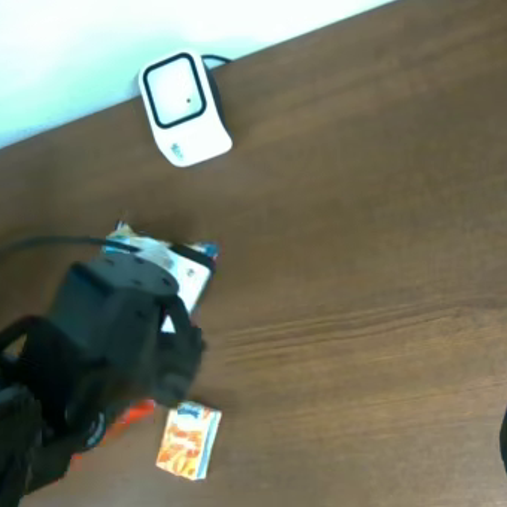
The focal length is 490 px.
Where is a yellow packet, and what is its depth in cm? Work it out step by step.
Pixel: (185, 445)
Endpoints: (178, 474), (197, 404)
Size in the image = √((197 − 178)² + (474 − 404)²) = 73 px
Actual size ≈ 7.8 cm
Depth = focal length × actual size ÷ size in the image = 490 × 7.8 ÷ 73 = 52.4 cm
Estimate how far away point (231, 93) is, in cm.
68.6
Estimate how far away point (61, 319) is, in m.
0.280
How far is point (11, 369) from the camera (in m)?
0.296
